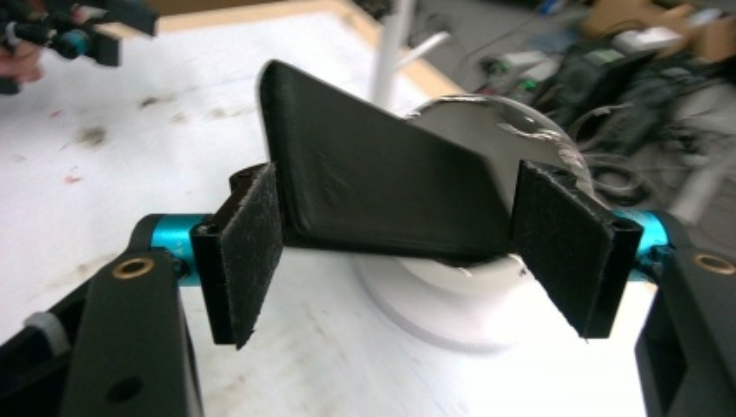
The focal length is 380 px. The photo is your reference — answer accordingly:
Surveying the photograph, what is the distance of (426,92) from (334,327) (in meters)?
0.31

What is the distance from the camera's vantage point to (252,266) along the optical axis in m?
0.08

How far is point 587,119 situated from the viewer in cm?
146.8

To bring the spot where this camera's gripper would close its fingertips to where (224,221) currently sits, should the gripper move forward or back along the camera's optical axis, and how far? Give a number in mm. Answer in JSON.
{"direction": "back", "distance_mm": 38}

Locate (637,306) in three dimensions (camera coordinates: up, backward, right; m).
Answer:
(-0.077, -0.292, 0.211)

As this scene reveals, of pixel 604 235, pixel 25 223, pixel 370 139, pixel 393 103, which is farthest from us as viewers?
pixel 393 103

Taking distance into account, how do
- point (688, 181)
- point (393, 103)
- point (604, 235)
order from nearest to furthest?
1. point (604, 235)
2. point (393, 103)
3. point (688, 181)

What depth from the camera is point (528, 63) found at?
1.66 meters

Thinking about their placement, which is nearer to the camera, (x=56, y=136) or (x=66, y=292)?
(x=66, y=292)

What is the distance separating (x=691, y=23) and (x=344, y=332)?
8.024 feet

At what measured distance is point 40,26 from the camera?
9.97 inches

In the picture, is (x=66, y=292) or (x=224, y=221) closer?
(x=224, y=221)

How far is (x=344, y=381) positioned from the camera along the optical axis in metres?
0.23

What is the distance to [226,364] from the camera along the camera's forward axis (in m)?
0.23

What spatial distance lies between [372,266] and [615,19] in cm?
253.4

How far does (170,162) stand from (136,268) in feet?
0.97

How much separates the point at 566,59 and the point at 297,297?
148.3 cm

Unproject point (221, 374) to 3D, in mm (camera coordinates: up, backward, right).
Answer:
(-100, -225, -88)

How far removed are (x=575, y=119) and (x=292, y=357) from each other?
1.55m

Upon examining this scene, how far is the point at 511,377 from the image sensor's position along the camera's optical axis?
9.64 inches

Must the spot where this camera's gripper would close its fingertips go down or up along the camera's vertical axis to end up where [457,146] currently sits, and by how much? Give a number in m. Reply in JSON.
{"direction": "up", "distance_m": 0.045}

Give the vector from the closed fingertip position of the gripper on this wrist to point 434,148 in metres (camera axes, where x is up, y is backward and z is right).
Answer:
(0.041, -0.107, 0.030)

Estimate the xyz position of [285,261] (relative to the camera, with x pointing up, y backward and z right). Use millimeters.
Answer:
(-40, -280, -61)

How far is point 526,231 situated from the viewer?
10.5 centimetres

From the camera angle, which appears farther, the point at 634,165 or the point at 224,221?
the point at 634,165

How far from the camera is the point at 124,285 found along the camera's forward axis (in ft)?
0.21

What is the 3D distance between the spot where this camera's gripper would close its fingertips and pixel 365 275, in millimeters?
165
